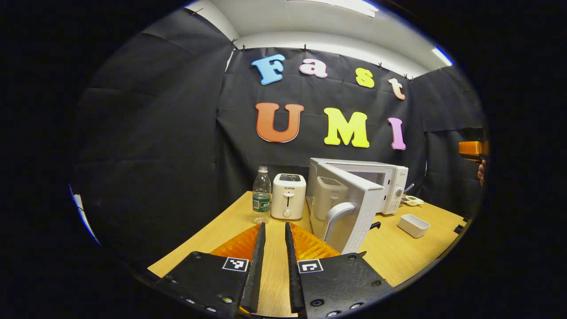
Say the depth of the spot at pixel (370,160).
Around 0.839 m
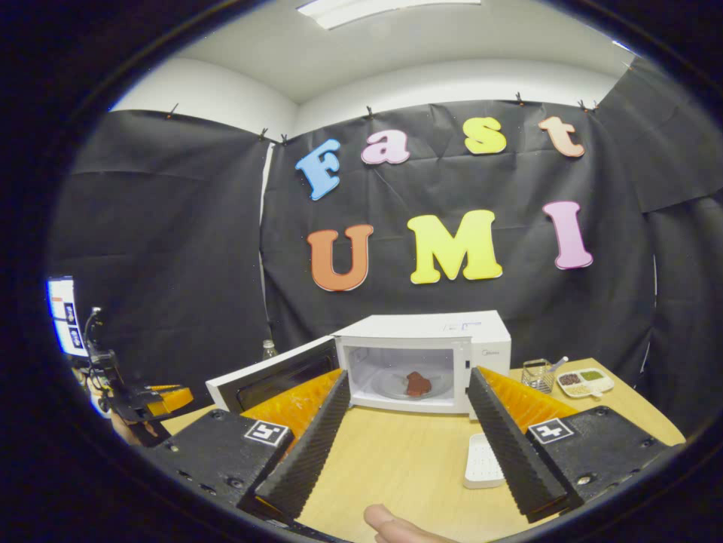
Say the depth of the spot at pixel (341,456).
Around 0.376 m
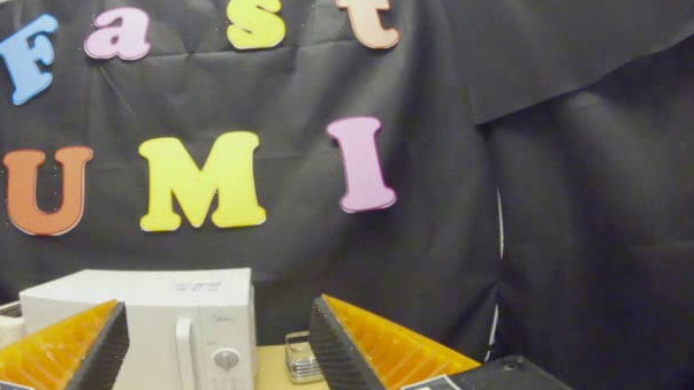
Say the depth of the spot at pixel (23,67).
Around 0.785 m
